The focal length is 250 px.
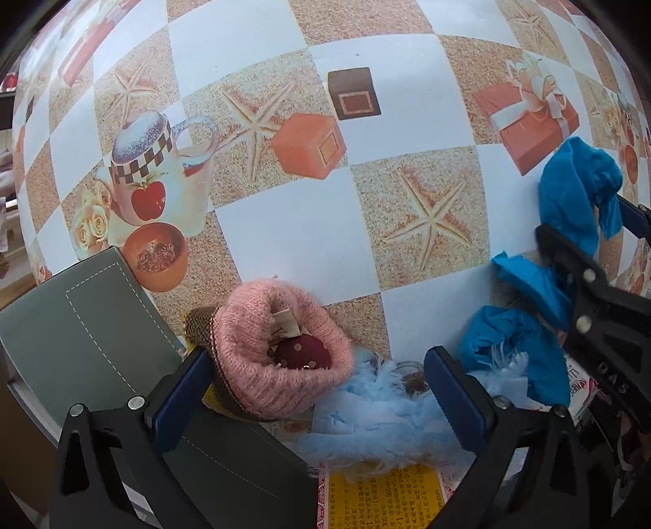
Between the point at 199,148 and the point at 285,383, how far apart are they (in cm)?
11.0

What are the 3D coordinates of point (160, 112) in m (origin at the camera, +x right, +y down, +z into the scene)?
(-0.082, -0.085, 0.088)

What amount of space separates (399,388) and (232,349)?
0.091 m

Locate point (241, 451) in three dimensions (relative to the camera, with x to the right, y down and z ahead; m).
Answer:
(-0.054, 0.121, 0.138)

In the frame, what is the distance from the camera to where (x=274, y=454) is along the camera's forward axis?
16.6 cm

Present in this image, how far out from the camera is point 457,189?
101 mm

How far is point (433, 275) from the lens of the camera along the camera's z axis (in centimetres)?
11.8

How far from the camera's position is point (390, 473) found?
108 millimetres

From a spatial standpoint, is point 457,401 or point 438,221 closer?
point 457,401

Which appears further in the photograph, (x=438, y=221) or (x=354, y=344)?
(x=354, y=344)

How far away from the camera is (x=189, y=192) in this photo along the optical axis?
106 mm

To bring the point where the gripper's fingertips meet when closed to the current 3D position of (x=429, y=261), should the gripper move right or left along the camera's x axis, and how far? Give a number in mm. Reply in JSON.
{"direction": "right", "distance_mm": 55}

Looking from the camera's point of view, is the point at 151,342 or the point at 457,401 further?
the point at 151,342

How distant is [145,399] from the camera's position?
0.210ft

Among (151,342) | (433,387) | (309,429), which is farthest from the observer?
(309,429)

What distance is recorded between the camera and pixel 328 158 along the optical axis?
99mm

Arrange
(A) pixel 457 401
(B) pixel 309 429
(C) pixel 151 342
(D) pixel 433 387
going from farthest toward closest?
1. (B) pixel 309 429
2. (C) pixel 151 342
3. (D) pixel 433 387
4. (A) pixel 457 401

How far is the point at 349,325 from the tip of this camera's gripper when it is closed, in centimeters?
1.9

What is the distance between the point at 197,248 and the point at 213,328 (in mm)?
48

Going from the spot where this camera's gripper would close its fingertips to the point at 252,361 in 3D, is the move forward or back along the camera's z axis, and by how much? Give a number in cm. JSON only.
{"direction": "back", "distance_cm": 4.7}

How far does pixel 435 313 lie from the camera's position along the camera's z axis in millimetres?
127

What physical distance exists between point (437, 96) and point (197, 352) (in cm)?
15.6

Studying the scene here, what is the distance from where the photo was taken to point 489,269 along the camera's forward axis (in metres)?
0.115

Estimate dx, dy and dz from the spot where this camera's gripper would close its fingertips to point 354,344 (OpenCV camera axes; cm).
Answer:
(2.0, 0.3, 0.6)

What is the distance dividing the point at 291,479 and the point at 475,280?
20.9 centimetres

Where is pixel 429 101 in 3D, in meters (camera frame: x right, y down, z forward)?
(0.050, -0.080, 0.085)

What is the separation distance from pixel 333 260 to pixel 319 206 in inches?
1.02
